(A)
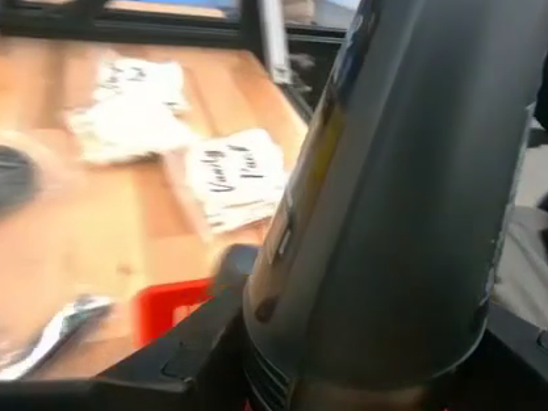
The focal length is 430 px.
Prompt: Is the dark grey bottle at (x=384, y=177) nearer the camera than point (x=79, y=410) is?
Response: no

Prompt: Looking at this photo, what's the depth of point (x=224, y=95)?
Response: Maybe 49.5 centimetres.

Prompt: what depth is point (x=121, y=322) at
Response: About 24.3 centimetres.

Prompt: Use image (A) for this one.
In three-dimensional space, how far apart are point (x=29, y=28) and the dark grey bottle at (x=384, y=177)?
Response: Straight line: 59.2 centimetres.

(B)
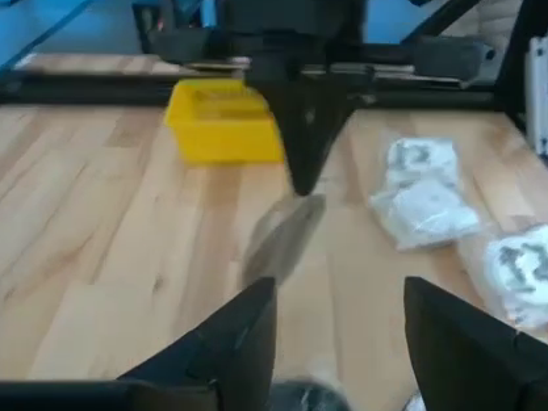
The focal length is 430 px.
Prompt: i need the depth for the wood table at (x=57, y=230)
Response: 42.0 centimetres from the camera.

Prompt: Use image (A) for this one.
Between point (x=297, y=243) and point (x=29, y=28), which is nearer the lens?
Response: Going with point (x=297, y=243).

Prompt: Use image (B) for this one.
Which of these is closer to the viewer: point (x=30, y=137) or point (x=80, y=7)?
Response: Point (x=30, y=137) sits closer.

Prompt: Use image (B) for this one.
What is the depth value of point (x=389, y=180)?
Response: Somewhere near 44.6 centimetres.

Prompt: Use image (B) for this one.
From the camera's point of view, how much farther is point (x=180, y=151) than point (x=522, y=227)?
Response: Just about 11.9 centimetres.

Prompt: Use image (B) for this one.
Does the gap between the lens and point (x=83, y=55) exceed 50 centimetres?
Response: yes

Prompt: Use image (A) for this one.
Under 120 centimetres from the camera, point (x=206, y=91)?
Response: yes

